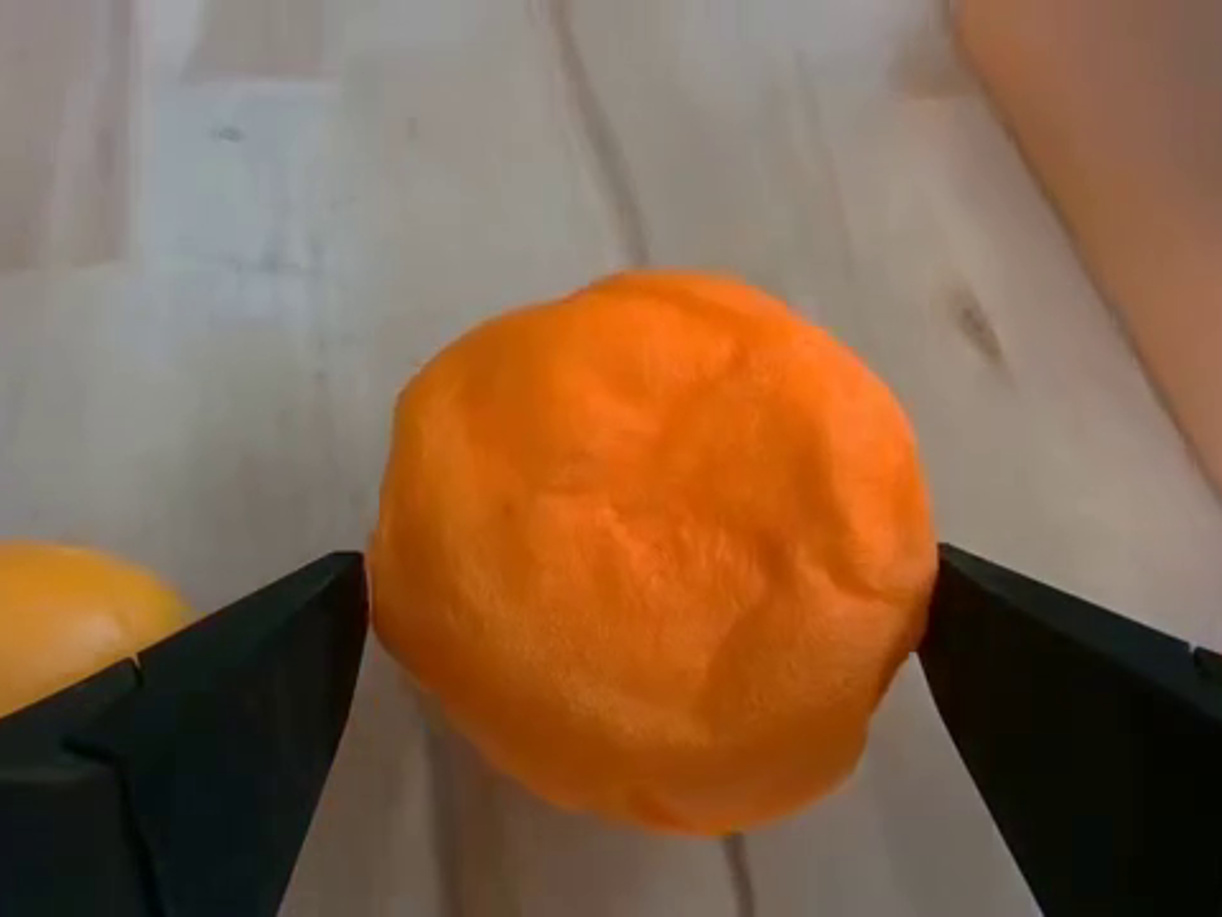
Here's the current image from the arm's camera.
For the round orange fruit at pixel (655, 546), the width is six centimetres.
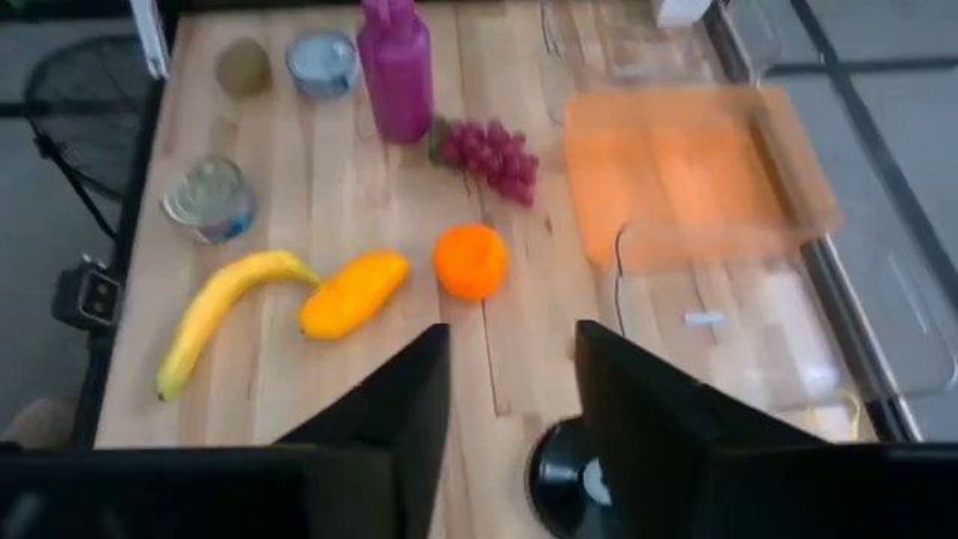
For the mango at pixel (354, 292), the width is five centimetres.
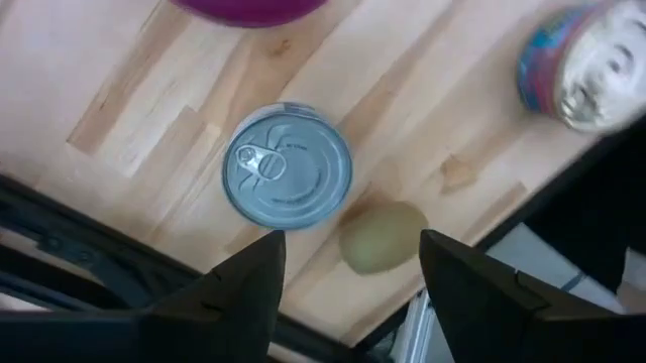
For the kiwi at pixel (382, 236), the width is five centimetres.
